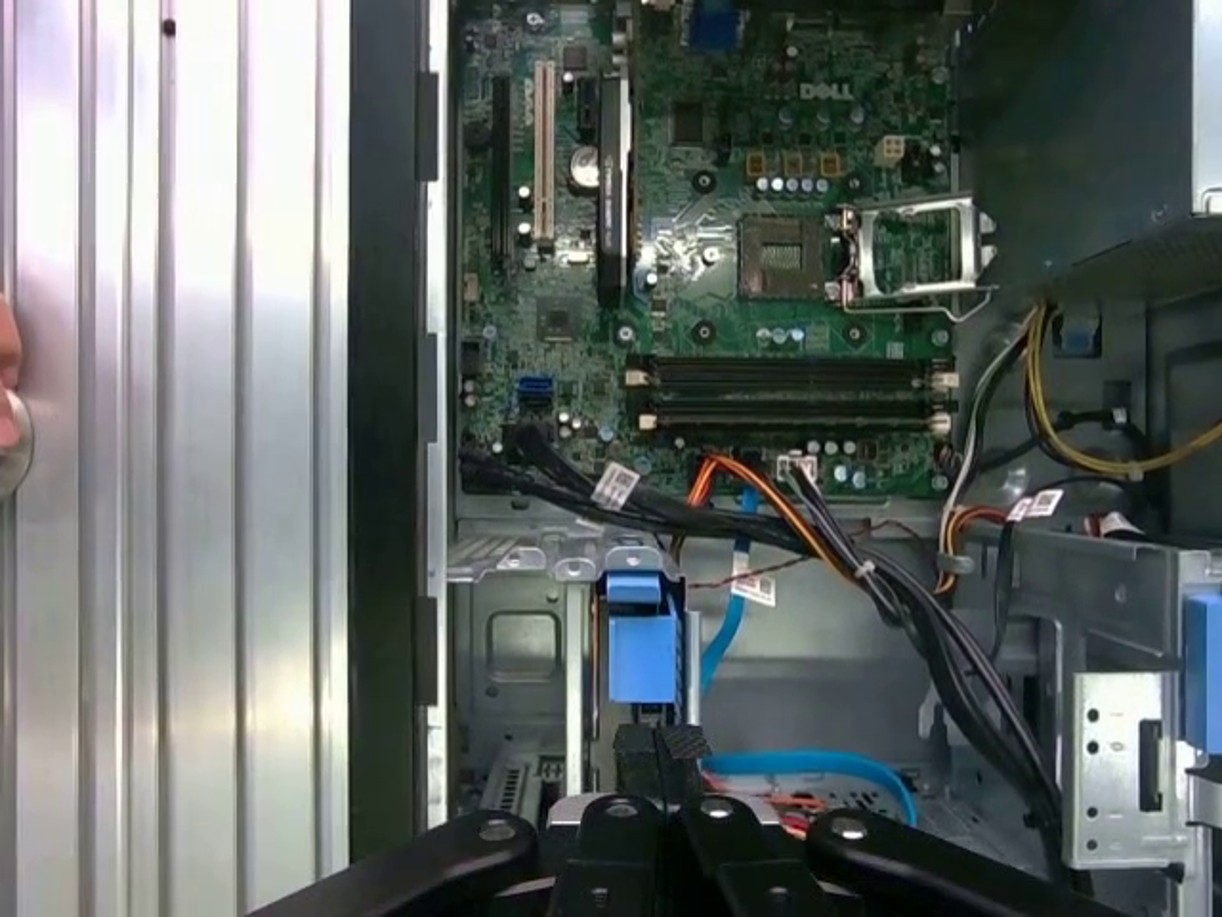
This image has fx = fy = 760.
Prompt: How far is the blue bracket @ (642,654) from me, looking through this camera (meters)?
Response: Estimated at 0.233 meters.

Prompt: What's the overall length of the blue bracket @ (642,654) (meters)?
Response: About 0.040 meters.

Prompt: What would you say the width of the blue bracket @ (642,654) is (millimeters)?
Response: I'd put it at 21 millimeters.

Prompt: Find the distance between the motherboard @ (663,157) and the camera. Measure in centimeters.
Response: 37.5 centimeters from the camera.

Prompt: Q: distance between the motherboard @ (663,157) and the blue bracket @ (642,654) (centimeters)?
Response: 25.6 centimeters

